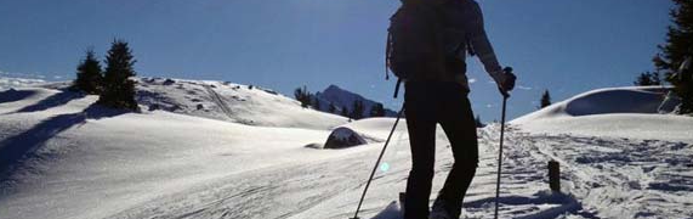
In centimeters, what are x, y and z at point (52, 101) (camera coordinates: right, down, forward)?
(-2753, -75, 4887)

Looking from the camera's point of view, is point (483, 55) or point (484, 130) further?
point (484, 130)

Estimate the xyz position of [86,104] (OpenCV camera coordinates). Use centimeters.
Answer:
(-2359, -50, 4731)

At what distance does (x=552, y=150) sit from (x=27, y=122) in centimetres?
3046

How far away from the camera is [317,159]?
64.2 feet

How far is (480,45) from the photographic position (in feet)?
13.9

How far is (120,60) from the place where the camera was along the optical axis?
5156 cm

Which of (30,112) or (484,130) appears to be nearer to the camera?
(484,130)

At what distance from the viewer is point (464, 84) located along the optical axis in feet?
13.8

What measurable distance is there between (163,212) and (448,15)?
28.0 ft

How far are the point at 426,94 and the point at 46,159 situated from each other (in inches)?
1001

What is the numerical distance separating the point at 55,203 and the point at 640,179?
693 inches

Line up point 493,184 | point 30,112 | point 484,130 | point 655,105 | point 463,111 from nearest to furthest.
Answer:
point 463,111
point 493,184
point 484,130
point 30,112
point 655,105

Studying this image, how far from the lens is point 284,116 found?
74974 mm

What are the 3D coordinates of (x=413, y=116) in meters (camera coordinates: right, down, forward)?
(0.55, 0.05, 4.24)

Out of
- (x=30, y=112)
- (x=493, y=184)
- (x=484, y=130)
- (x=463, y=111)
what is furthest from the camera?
(x=30, y=112)

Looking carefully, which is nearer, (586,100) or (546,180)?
(546,180)

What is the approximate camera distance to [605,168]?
9.89 m

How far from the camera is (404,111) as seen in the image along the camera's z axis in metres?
4.44

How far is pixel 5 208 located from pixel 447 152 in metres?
15.5

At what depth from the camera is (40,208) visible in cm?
1730

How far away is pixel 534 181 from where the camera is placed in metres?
7.75

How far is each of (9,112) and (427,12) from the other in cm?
4456
